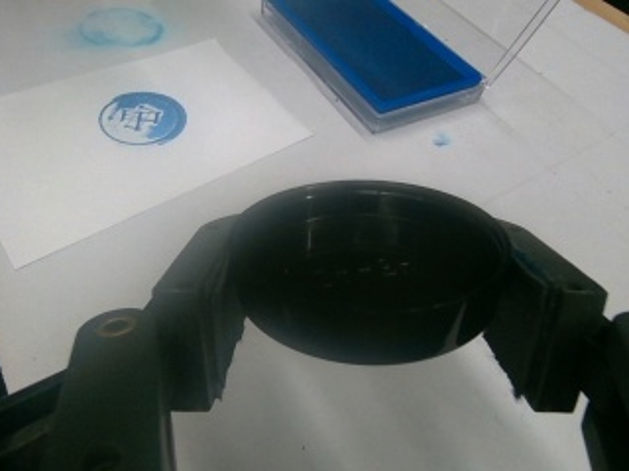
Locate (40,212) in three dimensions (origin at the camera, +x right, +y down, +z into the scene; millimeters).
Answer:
(-116, -10, 182)

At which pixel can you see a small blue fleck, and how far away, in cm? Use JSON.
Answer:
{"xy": [441, 140], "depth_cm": 24.7}

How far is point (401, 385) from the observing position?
15.9 centimetres

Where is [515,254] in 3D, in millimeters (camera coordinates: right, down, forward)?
(37, 3, 77)

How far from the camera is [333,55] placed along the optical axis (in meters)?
0.257

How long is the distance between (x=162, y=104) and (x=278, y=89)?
66 millimetres

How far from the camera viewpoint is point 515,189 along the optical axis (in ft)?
0.756

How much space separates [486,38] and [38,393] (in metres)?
0.366

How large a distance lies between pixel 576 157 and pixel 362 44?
0.491 ft

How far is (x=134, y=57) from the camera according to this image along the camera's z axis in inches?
9.96

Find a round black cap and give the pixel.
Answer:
(370,265)

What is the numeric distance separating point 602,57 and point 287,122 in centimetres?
27.8

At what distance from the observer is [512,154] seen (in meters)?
0.249

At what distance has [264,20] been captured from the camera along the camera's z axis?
0.297m

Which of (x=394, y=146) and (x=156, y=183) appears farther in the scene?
(x=394, y=146)

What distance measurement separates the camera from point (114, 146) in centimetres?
21.0

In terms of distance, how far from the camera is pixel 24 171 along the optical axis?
0.193 m

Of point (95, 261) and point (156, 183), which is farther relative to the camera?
point (156, 183)

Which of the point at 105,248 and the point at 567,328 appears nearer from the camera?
the point at 567,328
